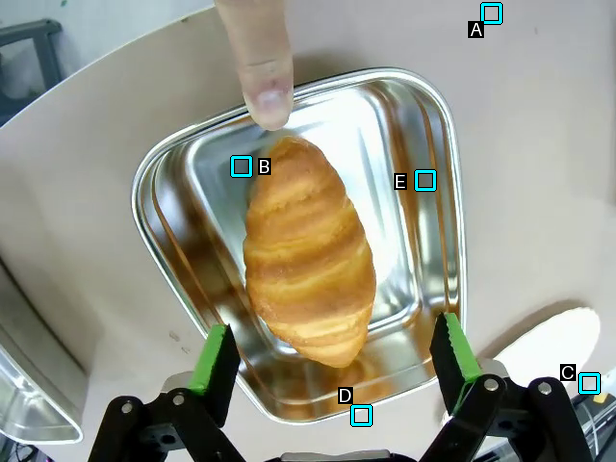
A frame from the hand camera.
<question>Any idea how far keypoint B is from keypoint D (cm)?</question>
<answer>25.6 cm.</answer>
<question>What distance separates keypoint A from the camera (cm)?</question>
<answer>14.7 cm.</answer>
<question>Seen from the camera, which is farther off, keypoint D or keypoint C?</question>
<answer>Keypoint C.</answer>
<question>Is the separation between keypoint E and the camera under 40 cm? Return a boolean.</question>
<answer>True</answer>
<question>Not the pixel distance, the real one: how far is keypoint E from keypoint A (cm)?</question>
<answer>10.6 cm.</answer>
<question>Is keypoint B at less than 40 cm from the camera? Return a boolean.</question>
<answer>True</answer>
